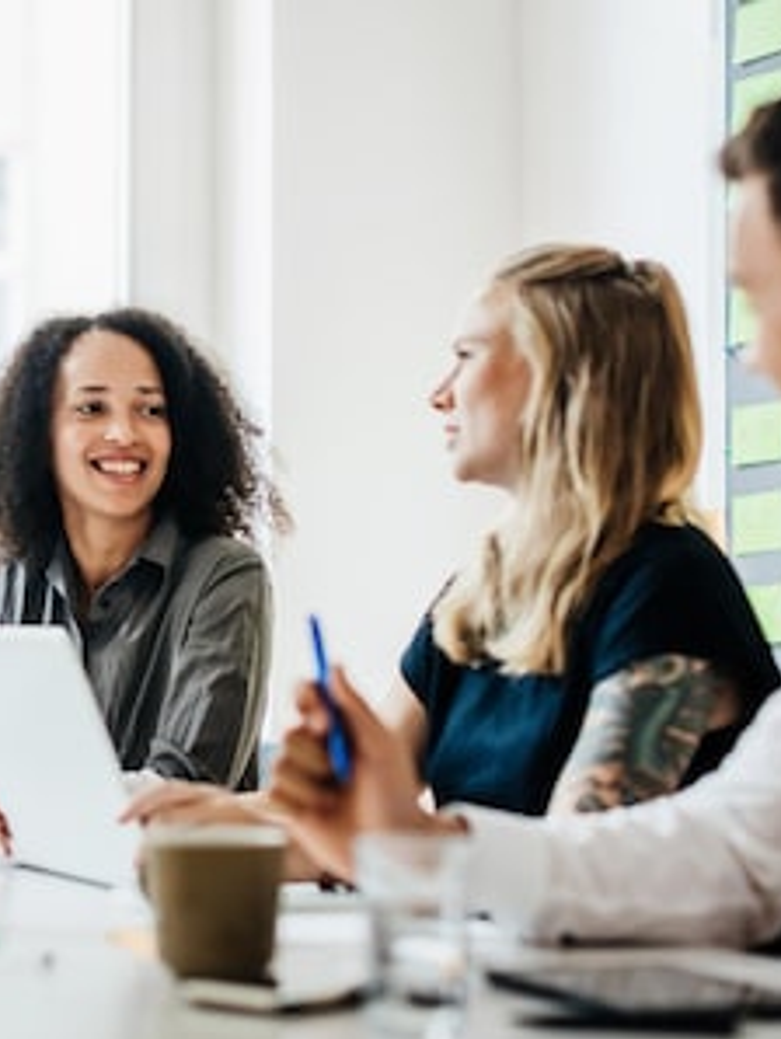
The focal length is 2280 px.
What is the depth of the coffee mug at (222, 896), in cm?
141.5
